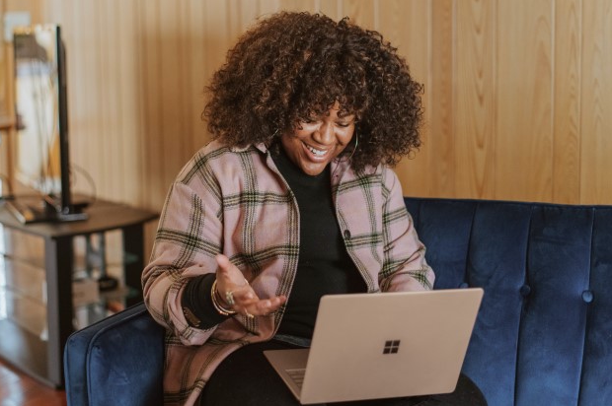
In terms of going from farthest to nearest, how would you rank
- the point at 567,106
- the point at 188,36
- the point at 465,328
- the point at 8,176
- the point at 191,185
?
1. the point at 8,176
2. the point at 188,36
3. the point at 567,106
4. the point at 191,185
5. the point at 465,328

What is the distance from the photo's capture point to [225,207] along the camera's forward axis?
1.79 metres

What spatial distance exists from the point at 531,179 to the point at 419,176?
0.34 meters

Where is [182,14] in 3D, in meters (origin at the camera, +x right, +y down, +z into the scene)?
(-0.44, -0.68, 3.12)

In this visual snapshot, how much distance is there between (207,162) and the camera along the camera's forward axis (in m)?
1.82

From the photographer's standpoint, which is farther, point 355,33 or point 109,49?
point 109,49

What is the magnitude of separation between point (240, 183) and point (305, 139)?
0.16 meters

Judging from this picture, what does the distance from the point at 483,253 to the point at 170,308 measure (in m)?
0.71

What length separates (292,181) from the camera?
6.15ft

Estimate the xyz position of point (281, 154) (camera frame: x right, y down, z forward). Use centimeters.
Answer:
(-5, -11, 189)

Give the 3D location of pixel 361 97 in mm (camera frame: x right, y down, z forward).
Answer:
(115, -219, 1795)

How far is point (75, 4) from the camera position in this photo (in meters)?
3.73

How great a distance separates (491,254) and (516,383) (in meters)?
0.28

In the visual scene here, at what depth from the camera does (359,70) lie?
1.79 m

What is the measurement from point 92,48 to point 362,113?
214 centimetres

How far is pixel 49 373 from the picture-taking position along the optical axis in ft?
10.1

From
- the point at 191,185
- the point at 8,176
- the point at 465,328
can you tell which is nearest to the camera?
the point at 465,328

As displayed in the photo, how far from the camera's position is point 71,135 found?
3.88 metres

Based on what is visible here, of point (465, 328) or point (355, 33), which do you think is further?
point (355, 33)

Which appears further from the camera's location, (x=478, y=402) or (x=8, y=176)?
(x=8, y=176)

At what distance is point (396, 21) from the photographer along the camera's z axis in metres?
2.45

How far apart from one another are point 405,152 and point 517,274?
367mm

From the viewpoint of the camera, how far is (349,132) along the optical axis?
1.84 m
